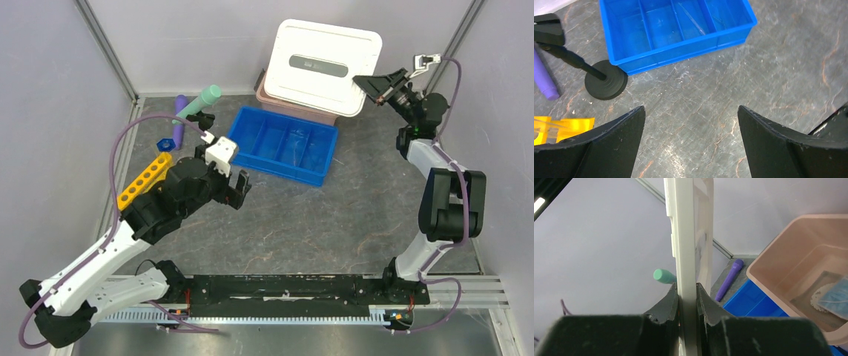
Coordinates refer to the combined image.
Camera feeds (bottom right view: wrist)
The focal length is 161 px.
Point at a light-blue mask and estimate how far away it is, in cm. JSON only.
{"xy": [836, 298], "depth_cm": 36.2}
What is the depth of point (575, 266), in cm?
82.9
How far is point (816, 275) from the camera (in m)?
0.44
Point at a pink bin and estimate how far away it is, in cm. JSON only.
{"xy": [774, 252], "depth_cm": 45.0}
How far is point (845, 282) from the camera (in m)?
0.37
